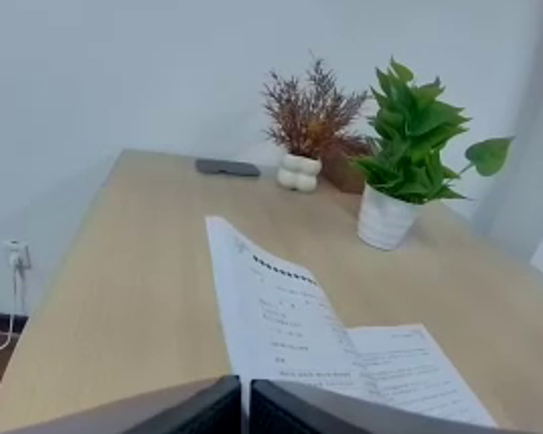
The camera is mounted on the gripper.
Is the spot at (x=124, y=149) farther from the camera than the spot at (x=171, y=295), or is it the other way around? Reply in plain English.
Comparing the spot at (x=124, y=149) with the spot at (x=171, y=295), the object at greater depth is the spot at (x=124, y=149).

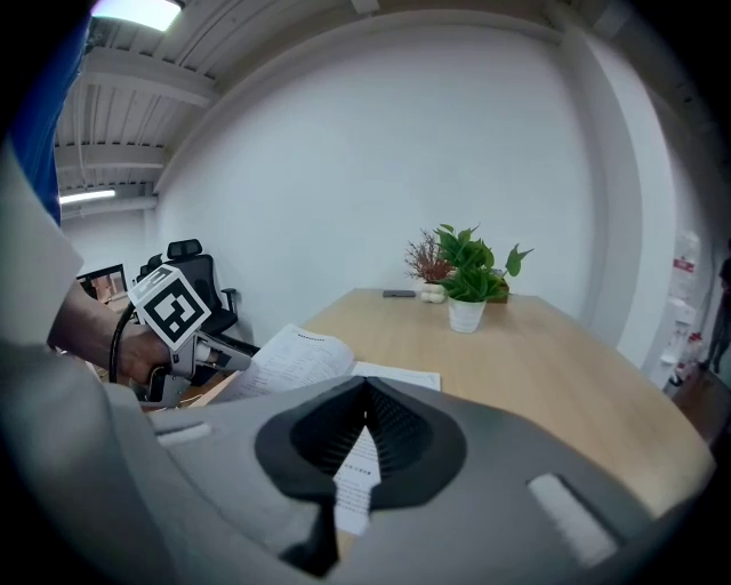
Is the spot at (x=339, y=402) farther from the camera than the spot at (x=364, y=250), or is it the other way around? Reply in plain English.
Comparing the spot at (x=339, y=402) with the spot at (x=364, y=250), the object at greater depth is the spot at (x=364, y=250).

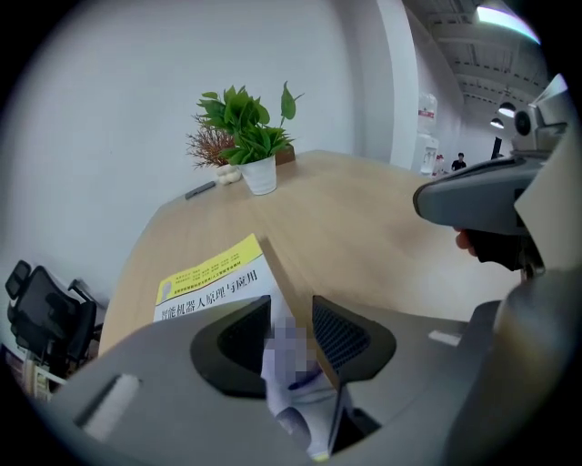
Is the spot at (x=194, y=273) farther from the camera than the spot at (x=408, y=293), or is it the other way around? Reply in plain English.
Comparing the spot at (x=194, y=273) with the spot at (x=408, y=293), the object at greater depth is the spot at (x=194, y=273).

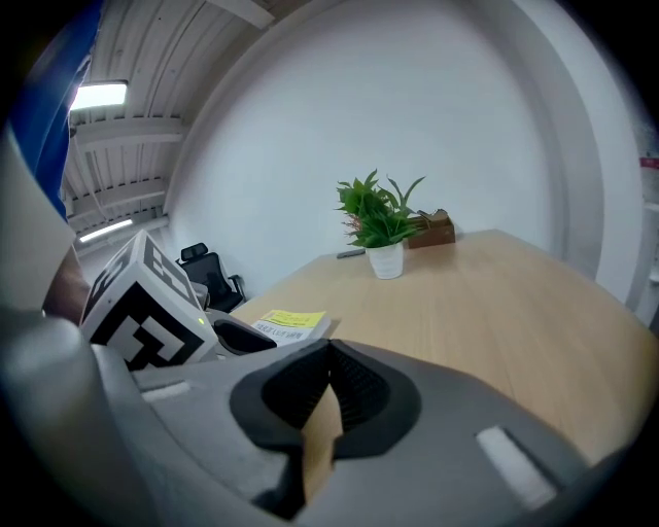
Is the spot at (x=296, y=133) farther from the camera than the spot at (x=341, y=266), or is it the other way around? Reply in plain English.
Comparing the spot at (x=296, y=133) with the spot at (x=341, y=266), the object at greater depth is the spot at (x=296, y=133).

